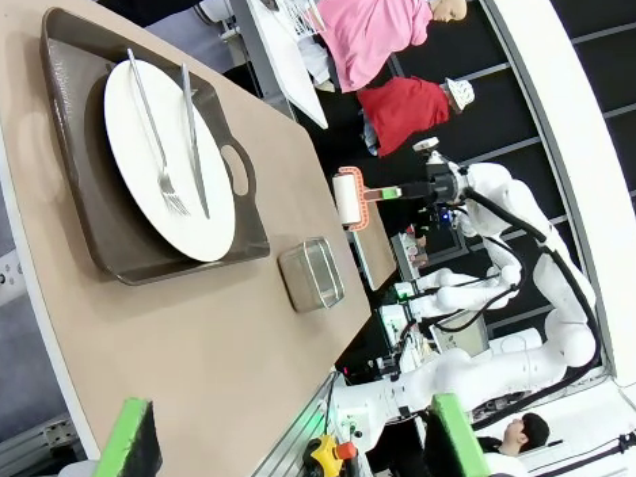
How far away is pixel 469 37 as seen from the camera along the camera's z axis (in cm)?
452.7

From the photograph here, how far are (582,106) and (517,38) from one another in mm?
901

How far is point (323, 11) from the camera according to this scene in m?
2.210

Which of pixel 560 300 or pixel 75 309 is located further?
pixel 560 300

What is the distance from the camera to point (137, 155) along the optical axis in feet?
1.586

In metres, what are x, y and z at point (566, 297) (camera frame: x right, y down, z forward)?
(0.587, 0.130, 1.058)

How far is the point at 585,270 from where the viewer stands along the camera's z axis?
4.619 metres

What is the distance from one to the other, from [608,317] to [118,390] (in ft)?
17.173

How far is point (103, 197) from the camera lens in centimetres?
43.1

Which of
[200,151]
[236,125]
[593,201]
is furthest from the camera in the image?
[593,201]

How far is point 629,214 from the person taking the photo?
426.7cm

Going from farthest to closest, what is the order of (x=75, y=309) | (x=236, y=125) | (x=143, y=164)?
(x=236, y=125) → (x=143, y=164) → (x=75, y=309)

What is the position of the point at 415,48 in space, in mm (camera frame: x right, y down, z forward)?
(1002, -1933, 4695)

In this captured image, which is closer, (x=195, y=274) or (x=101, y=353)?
(x=101, y=353)

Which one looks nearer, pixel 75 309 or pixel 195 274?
pixel 75 309

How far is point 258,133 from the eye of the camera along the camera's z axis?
3.176 ft

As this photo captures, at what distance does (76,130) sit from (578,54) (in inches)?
193.93

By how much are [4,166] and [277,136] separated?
0.803 metres

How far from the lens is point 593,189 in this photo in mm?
4341

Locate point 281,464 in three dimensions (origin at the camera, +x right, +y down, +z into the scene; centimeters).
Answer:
(-6.8, 43.9, 89.0)

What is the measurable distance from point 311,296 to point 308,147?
0.657 m

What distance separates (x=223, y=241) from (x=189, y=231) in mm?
70

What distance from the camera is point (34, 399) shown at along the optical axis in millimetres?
1149
